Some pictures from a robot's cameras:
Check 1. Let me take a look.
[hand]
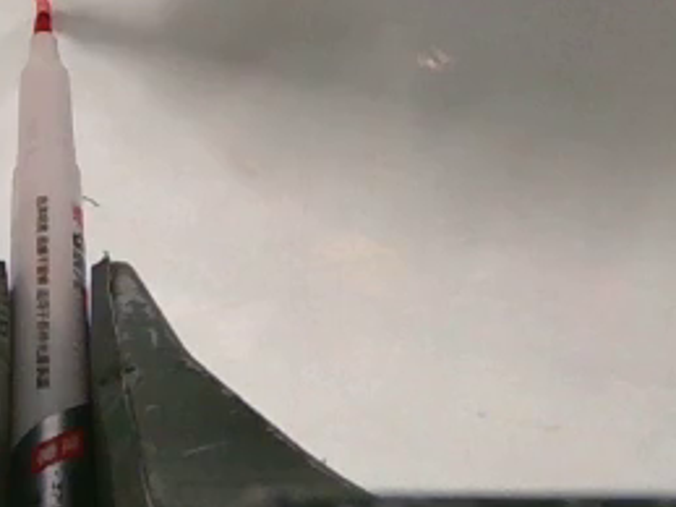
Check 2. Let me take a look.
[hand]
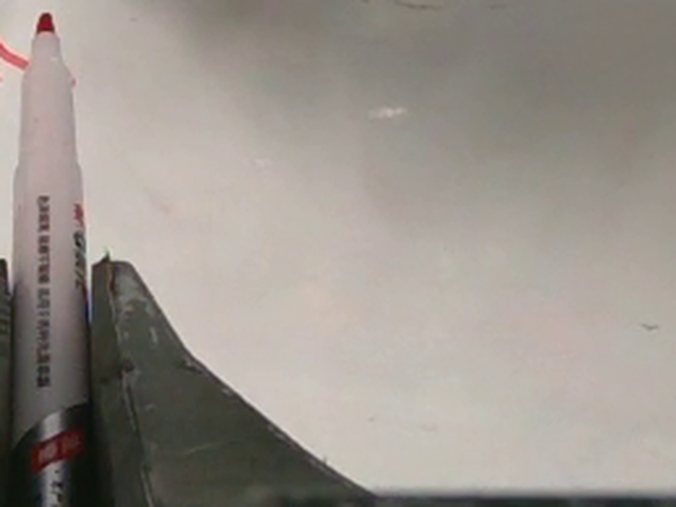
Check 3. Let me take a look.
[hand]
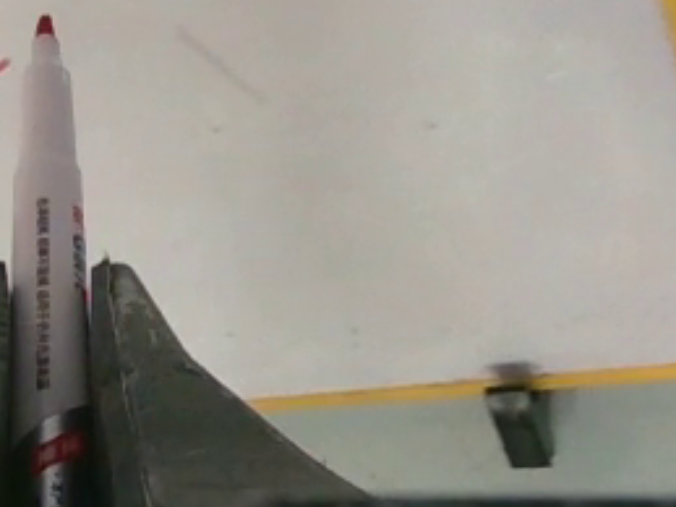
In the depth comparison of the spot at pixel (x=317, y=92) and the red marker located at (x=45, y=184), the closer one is the red marker located at (x=45, y=184).
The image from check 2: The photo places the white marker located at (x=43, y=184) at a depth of 14.6 cm.
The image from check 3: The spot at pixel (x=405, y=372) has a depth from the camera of 39.3 cm.
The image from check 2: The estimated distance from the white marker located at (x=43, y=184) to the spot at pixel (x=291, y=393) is 11.4 cm.
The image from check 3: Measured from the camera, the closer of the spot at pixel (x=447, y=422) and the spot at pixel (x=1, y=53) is the spot at pixel (x=1, y=53).
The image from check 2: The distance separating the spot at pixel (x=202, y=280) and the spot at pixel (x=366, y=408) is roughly 4.5 cm.
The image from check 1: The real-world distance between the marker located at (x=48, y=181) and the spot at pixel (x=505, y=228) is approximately 7.9 cm.
